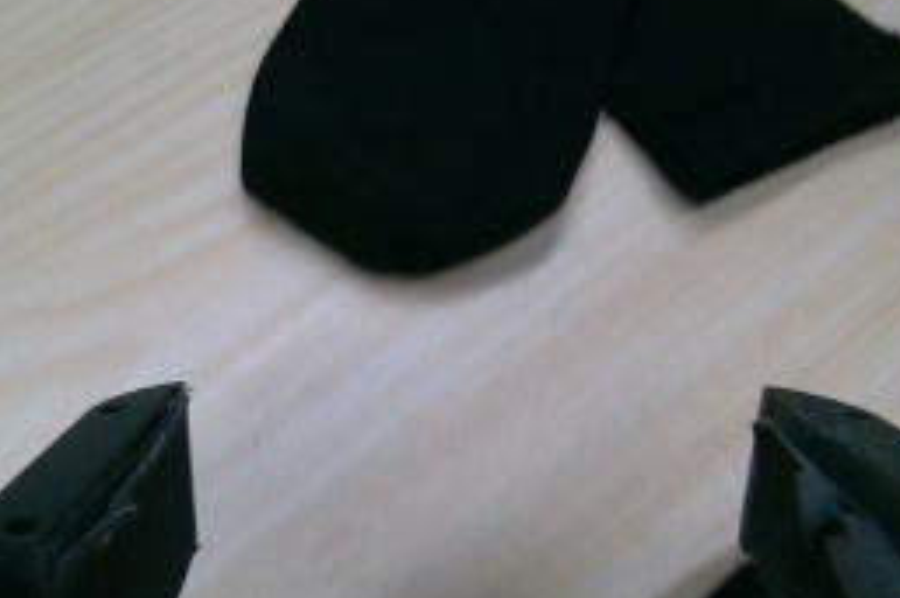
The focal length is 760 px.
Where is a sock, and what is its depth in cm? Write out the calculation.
Location: (432, 78)
Edges: (246, 122), (593, 122)
Span in pixels = 593 − 246 = 347 px
Physical span ≈ 8.3 cm
Distance = focal length × physical span ÷ span in pixels = 760 × 8.3 ÷ 347 = 18.2 cm
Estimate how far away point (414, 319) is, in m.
0.164
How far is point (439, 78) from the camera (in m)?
0.188
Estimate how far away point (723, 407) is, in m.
0.156
